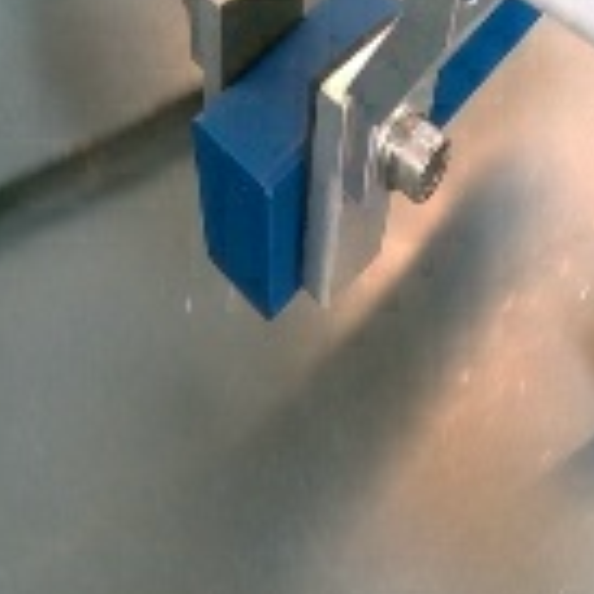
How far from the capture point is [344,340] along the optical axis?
0.198 m

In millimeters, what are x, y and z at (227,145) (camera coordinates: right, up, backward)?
(-14, 22, -135)

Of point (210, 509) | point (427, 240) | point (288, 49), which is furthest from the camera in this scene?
point (427, 240)

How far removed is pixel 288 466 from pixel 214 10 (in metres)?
0.088

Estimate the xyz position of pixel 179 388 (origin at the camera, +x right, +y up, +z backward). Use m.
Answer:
(-0.033, -0.019, -0.189)

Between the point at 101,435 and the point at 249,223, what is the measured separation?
0.072 m

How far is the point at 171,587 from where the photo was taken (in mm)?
162

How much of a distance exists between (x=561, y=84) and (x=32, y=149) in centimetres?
18.2

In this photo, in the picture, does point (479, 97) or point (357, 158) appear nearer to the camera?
point (357, 158)

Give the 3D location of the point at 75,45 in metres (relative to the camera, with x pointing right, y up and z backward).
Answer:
(-0.071, 0.061, -0.217)

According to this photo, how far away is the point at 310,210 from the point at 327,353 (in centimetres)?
6.5

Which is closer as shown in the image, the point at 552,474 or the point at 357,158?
the point at 357,158

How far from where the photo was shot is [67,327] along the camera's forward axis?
19.8cm

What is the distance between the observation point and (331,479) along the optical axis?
17.7cm

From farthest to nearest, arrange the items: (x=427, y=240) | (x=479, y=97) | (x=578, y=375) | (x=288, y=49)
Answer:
(x=479, y=97), (x=427, y=240), (x=578, y=375), (x=288, y=49)

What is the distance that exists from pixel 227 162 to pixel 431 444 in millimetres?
84

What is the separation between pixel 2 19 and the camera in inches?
8.21

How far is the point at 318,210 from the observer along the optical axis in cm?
13.1

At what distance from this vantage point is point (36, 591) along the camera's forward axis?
16.1 cm

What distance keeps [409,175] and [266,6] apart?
45 mm

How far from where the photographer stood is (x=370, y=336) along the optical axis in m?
0.198

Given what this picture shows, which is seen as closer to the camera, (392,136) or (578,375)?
(392,136)

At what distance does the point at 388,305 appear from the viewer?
0.667ft
